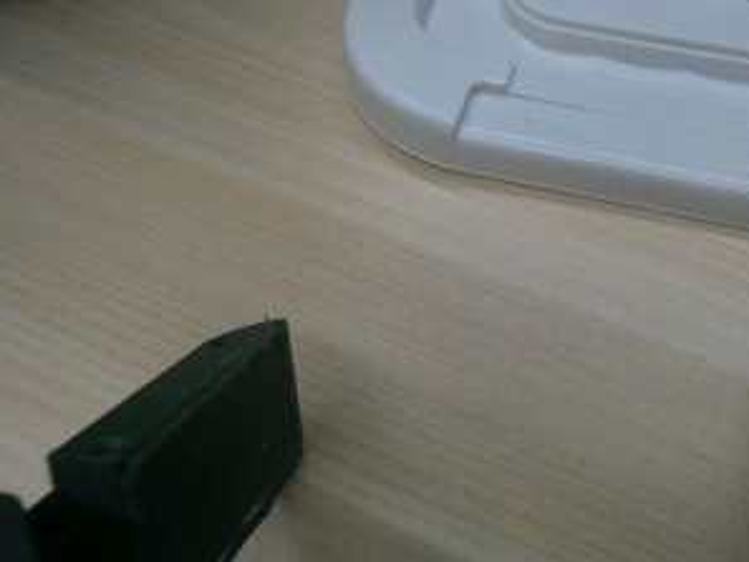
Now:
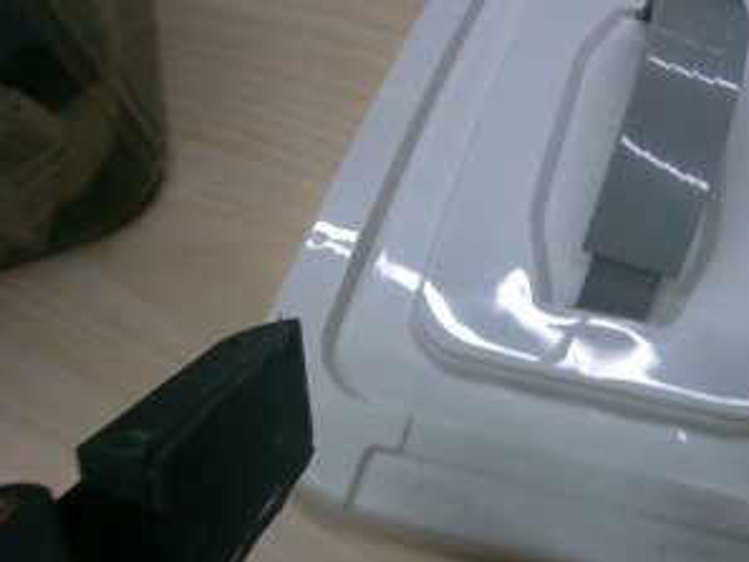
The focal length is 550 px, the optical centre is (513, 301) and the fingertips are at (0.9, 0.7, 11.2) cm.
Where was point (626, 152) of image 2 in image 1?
out of view
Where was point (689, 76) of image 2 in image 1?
out of view
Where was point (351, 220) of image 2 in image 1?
out of view
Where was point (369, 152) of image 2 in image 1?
out of view
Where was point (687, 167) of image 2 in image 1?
out of view
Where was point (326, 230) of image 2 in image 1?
out of view
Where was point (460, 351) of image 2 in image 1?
[553, 15]
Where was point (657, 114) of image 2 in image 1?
out of view
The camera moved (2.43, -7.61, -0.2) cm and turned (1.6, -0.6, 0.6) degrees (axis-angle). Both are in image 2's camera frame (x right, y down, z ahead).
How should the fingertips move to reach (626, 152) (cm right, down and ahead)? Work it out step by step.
In image 1: out of view, so can't triangulate
Depth ≈ 13.3 cm
Right of the camera = (x − centre x) × depth / focal length = (626 − 513) × 13.3 / 550 = 2.7 cm
Down from the camera = (y − centre y) × depth / focal length = (152 − 301) × 13.3 / 550 = -3.6 cm
Offset = (right, down, depth) − fingertips = (2.7, -3.6, 13.3) − (0.9, 0.7, 11.2) = (1.8, -4.3, 2.1) cm
Is that point where the fingertips would close? no
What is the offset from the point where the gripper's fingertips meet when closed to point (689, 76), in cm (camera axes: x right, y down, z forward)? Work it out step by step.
In image 1: out of view, so can't triangulate
Depth ≈ 13.1 cm
Right of the camera = (x − centre x) × depth / focal length = (689 − 513) × 13.1 / 550 = 4.2 cm
Down from the camera = (y − centre y) × depth / focal length = (76 − 301) × 13.1 / 550 = -5.4 cm
Offset = (right, down, depth) − fingertips = (4.2, -5.4, 13.1) − (0.9, 0.7, 11.2) = (3.3, -6.1, 1.9) cm
Is that point where the fingertips would close? no
